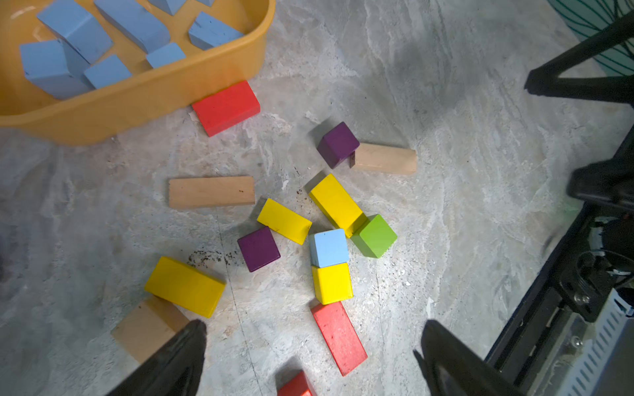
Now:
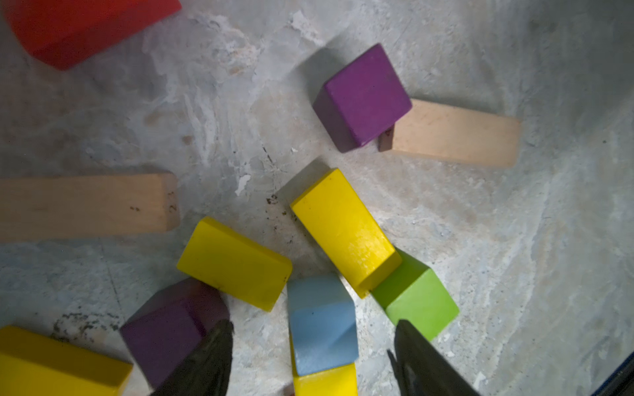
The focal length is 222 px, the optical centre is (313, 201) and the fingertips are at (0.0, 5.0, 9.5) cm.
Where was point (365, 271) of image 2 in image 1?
[349, 222]
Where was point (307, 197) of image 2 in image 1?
[317, 186]
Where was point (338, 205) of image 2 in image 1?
[332, 189]
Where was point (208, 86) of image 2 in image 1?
[269, 141]
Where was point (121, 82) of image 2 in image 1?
[232, 141]
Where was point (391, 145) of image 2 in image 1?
[354, 162]
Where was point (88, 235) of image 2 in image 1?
[220, 203]
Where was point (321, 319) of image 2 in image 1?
[328, 237]
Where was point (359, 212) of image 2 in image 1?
[343, 193]
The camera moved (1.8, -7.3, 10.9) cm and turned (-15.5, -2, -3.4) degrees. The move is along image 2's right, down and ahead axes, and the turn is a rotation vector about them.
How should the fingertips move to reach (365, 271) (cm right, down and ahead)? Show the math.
Match in image 1: (349, 222)
Lens distortion: small
Corrected for the turn = (349, 222) rotated by (15.5, 2, 3.4) degrees = (358, 164)
Shift in y = 164 - 271 = -107 px
Pixels from centre = 164 - 201 = -37 px
Depth = (focal length · move down - pixels from centre · move ahead) / shift = (222 · (-7.3) - (-37) · 10.9) / (-107) = (-1620.6 - (-403.3)) / (-107) = -1217.3 / (-107) = 11.4 cm
Right of the camera ≈ 2.7 cm
Down from the camera ≈ 3.4 cm
Offset = (right, down, depth) - fingertips = (2.7, 3.4, 11.4) - (0.0, 5.0, 9.5) = (2.7, -1.6, 1.9) cm
Between the fingers? no
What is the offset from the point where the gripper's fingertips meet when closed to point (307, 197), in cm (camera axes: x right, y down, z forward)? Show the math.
Match in image 1: (317, 186)
Lens distortion: small
Corrected for the turn = (317, 186) rotated by (15.5, 2, 3.4) degrees = (328, 123)
Shift in y = 123 - 197 = -74 px
Pixels from centre = 123 - 201 = -78 px
Depth = (focal length · move down - pixels from centre · move ahead) / shift = (222 · (-7.3) - (-78) · 10.9) / (-74) = (-1620.6 - (-850.2)) / (-74) = -770.4 / (-74) = 10.4 cm
Right of the camera = (x - centre x) · depth / focal length = (307 - 313) · 10.4 / 222 = -0.3 cm
Down from the camera = (y - centre y) · depth / focal length = (197 - 201) · 10.4 / 222 = -0.2 cm
Offset = (right, down, depth) - fingertips = (-0.3, -0.2, 10.4) - (0.0, 5.0, 9.5) = (-0.3, -5.2, 0.9) cm
Between the fingers? no
